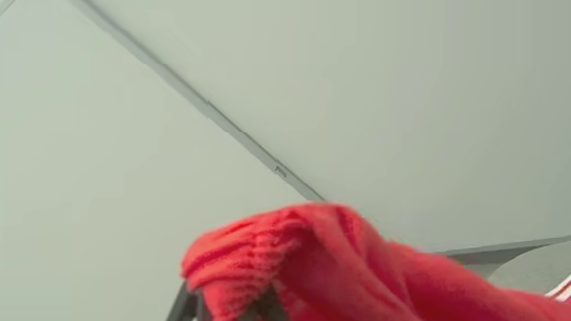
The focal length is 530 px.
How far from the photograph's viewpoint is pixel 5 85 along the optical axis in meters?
0.967

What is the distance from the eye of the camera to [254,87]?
1.055 m

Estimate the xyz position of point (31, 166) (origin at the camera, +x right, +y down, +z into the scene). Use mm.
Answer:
(-481, 8, 962)

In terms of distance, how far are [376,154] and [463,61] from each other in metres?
0.287

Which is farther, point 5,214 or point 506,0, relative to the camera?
point 5,214

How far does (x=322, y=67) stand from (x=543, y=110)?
13.03 inches

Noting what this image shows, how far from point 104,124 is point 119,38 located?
0.552 ft

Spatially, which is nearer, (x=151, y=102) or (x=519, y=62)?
(x=519, y=62)

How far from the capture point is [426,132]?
89.7cm

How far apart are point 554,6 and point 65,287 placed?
87.2 centimetres

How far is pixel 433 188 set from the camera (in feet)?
3.262

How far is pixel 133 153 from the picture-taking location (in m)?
1.024

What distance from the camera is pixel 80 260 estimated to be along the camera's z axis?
3.163ft

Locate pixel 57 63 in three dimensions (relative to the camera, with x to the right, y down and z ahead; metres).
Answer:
(-0.438, -0.190, 1.004)

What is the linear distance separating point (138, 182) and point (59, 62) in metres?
0.277

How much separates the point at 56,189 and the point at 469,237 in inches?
31.32

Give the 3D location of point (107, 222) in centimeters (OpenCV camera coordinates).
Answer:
(-34.4, 11.8, 99.0)

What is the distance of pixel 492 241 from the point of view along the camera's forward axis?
102.1 centimetres

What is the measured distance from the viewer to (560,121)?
2.452ft

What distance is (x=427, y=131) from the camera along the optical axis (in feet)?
2.943
